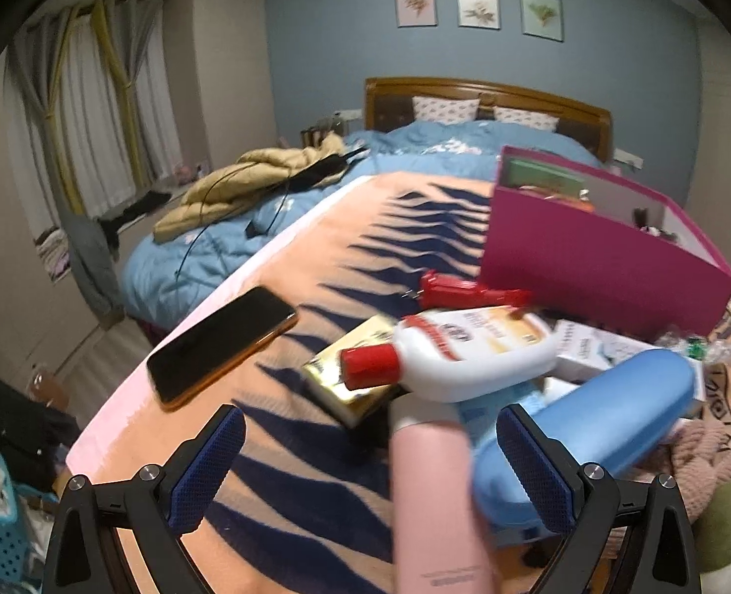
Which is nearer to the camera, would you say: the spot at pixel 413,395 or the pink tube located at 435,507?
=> pink tube located at 435,507
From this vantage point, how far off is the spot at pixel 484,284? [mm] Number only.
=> 281
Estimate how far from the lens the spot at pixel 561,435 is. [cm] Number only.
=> 10.9
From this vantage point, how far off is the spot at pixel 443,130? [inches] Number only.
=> 60.7
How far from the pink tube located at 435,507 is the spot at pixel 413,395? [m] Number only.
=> 0.069
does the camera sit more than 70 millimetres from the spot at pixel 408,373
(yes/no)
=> yes
